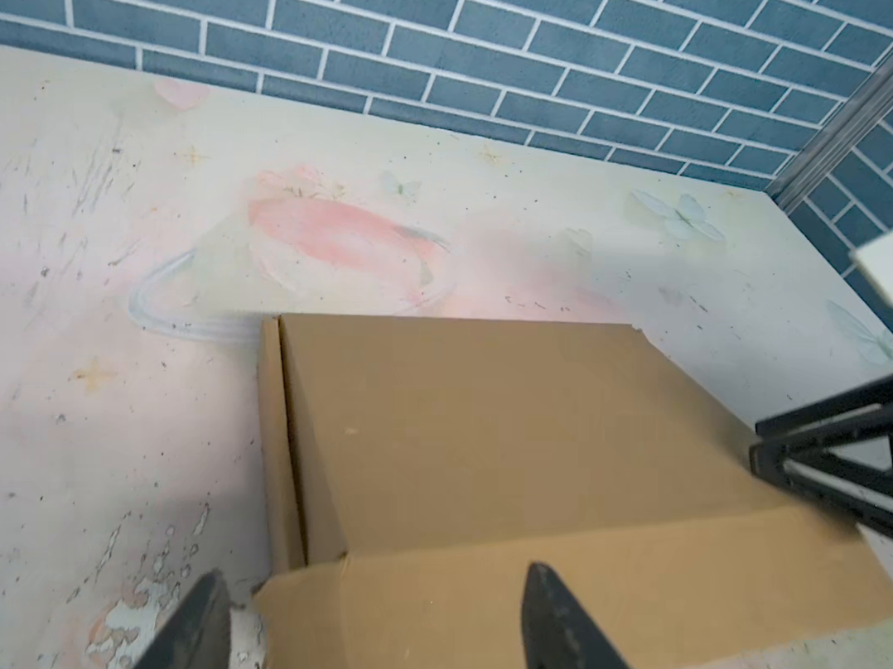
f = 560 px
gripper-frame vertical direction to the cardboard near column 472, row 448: down
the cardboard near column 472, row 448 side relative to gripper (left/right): right
